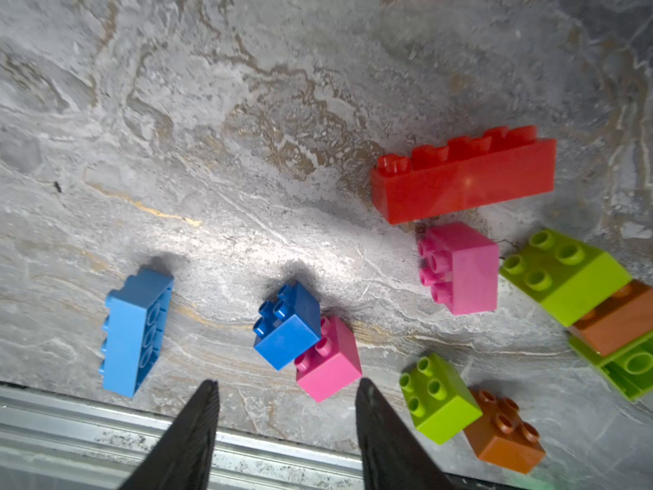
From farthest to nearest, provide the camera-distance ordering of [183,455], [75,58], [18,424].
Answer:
[18,424]
[75,58]
[183,455]

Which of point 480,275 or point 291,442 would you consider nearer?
point 480,275

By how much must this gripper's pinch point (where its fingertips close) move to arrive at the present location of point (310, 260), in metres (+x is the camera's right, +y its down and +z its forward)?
(0.002, -0.041, 0.065)

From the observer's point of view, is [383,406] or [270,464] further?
[270,464]

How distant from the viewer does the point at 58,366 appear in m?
0.177

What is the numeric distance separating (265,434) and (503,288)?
18.6 centimetres

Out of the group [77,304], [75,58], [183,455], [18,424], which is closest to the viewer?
[183,455]

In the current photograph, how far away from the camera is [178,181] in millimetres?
138

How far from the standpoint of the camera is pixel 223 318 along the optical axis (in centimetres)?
17.0

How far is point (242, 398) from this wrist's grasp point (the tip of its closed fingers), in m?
0.123

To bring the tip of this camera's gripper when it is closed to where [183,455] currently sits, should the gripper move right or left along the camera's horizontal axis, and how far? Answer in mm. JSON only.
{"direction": "left", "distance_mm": 22}

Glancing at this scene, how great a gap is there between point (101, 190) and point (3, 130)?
5.6 cm

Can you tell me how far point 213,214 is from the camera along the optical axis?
146mm

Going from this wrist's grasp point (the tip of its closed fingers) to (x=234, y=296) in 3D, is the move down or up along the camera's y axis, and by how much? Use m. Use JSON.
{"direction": "up", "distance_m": 0.019}

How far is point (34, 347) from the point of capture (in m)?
0.170

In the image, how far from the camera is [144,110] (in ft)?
0.411

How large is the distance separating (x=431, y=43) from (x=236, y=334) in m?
0.180

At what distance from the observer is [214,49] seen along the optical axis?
120 mm

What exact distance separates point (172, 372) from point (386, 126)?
20.0 centimetres

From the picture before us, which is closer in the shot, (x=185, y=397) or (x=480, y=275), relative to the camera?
(x=480, y=275)

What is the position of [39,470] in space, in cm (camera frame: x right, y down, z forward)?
(-23.8, 17.5, 19.9)

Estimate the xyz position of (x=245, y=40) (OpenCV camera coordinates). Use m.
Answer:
(-0.038, -0.087, 0.120)

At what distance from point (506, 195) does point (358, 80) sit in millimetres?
78

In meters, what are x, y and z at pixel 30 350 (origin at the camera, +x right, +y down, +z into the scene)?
(-0.214, 0.071, 0.171)

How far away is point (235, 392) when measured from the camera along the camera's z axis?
0.192 meters

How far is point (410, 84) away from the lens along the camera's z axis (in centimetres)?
13.2

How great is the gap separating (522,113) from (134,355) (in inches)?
8.91
